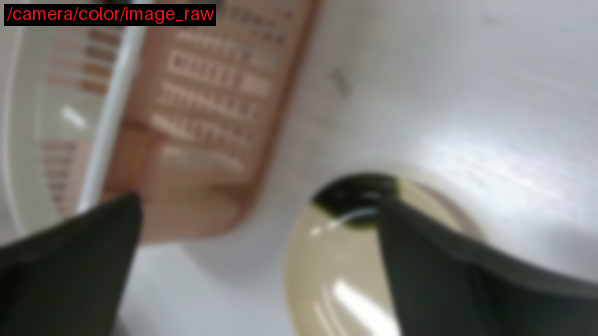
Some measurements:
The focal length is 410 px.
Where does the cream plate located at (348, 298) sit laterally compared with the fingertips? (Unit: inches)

right 2.3

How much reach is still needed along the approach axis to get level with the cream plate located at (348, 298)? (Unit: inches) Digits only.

1.0

